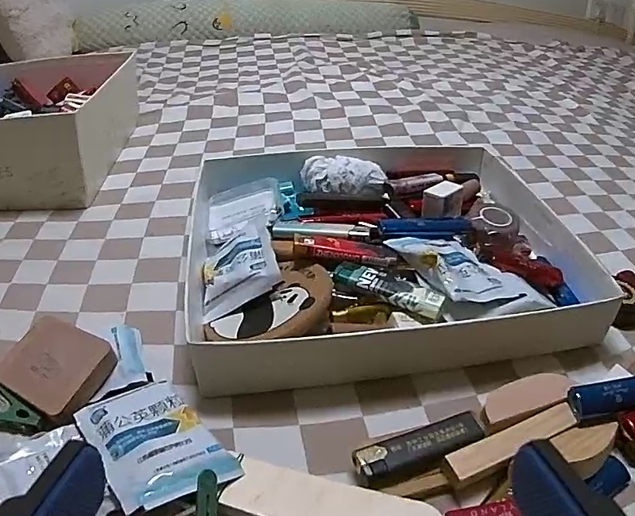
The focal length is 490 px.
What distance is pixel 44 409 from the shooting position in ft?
0.829

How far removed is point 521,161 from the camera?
2.000 ft

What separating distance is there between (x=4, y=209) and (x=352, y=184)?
40.0 cm

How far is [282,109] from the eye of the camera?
0.718 m

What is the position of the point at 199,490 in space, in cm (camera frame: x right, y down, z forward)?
(-5.7, 11.3, 21.4)

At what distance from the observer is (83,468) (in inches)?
3.64

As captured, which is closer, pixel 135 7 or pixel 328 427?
pixel 328 427

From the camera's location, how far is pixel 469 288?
0.332m

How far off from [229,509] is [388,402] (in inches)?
4.86

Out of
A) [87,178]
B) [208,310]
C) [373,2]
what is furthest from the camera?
[373,2]

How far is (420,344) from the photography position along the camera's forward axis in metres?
0.296

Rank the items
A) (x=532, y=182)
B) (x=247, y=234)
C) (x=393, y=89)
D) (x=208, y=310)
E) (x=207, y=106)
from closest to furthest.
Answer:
1. (x=208, y=310)
2. (x=247, y=234)
3. (x=532, y=182)
4. (x=207, y=106)
5. (x=393, y=89)

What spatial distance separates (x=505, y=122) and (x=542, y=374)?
54.1 centimetres

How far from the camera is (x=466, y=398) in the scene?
0.986 ft

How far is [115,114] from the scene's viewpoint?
0.576 m

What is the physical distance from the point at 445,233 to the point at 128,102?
1.582 feet

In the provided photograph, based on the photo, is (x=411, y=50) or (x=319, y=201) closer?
(x=319, y=201)

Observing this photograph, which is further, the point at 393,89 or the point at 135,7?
the point at 135,7

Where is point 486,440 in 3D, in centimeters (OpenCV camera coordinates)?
(9.7, 10.1, 25.1)

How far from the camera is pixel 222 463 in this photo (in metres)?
0.234

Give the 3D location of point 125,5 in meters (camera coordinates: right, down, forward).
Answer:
(-0.487, -0.668, 1.079)

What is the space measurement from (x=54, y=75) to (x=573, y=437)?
778 mm

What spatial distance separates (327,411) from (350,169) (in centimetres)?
26.3
